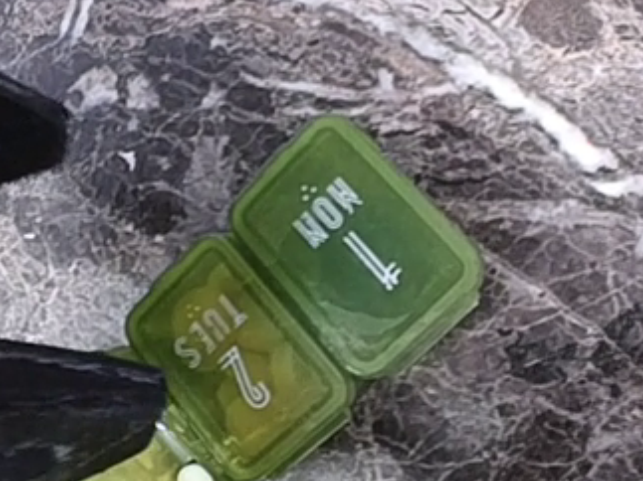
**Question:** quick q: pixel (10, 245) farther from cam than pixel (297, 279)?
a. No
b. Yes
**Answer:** b. Yes

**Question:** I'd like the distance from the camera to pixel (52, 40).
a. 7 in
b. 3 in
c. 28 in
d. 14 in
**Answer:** a. 7 in

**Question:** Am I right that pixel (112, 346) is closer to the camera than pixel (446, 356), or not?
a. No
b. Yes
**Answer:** a. No

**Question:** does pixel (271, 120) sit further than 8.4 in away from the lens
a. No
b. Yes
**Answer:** a. No

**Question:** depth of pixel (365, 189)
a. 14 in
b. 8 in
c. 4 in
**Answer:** c. 4 in

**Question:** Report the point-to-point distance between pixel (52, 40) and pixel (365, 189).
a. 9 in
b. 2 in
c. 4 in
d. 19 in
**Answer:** c. 4 in

